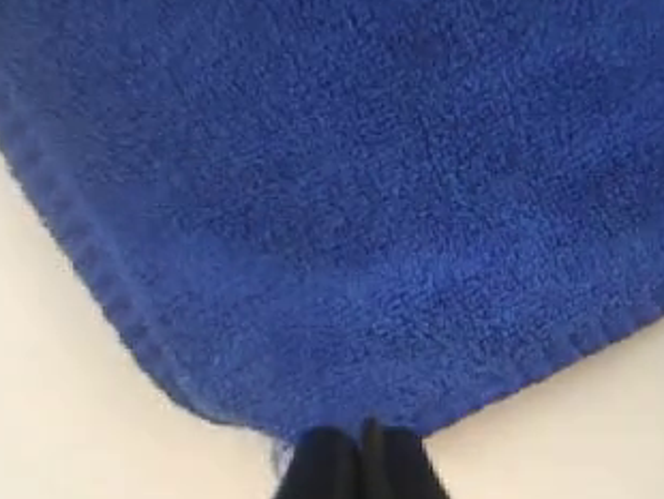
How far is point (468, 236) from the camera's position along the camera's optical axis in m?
0.17

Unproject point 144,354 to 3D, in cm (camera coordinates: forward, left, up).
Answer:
(17.3, 3.1, -1.7)

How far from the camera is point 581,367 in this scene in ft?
0.58

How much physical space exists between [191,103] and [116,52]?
0.57 inches

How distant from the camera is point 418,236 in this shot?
0.558ft

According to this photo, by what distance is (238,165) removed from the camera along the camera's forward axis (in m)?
0.17

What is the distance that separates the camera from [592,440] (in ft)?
0.59

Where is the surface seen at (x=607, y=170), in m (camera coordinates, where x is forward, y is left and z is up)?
(0.167, -0.044, 0.013)

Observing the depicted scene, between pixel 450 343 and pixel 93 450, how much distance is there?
0.07 meters

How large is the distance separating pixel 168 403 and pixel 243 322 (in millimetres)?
24

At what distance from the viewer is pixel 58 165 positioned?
171 mm

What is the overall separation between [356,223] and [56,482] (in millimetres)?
73

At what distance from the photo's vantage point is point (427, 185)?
16.9 centimetres

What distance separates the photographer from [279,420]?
0.570ft

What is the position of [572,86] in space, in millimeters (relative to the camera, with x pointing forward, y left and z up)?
(166, -38, 26)

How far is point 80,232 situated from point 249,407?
40mm

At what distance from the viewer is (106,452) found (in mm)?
188

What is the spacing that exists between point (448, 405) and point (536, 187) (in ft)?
0.12
